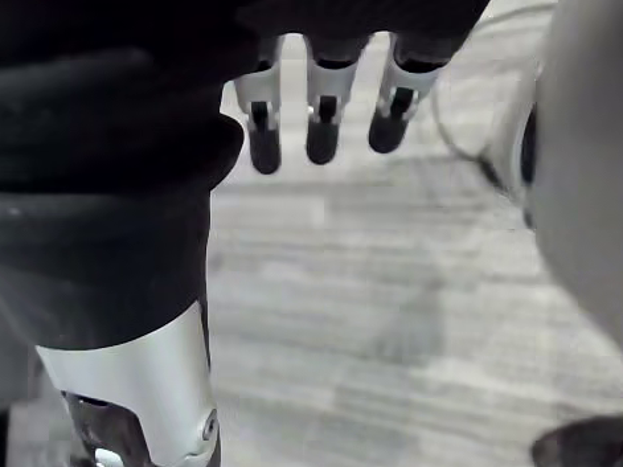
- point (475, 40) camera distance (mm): 596
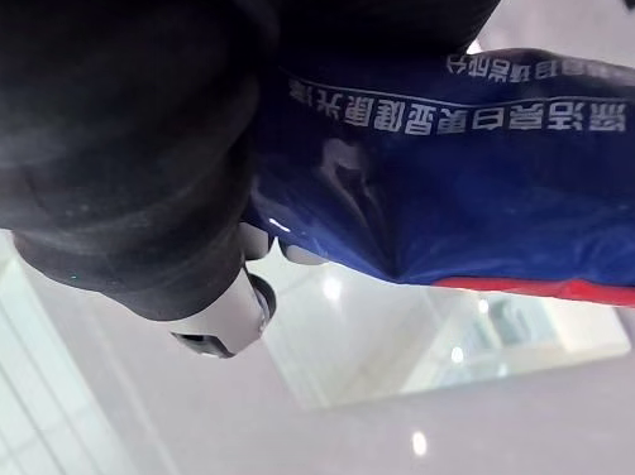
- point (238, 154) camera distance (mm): 95
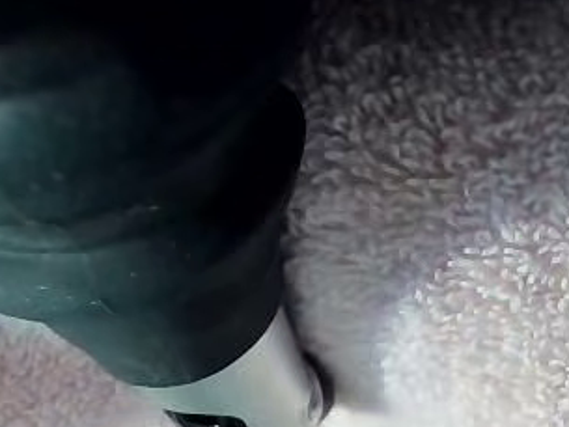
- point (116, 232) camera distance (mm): 71
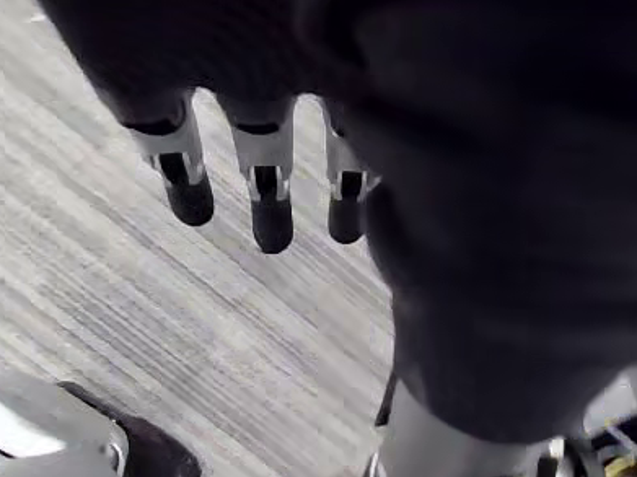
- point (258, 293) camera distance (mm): 614
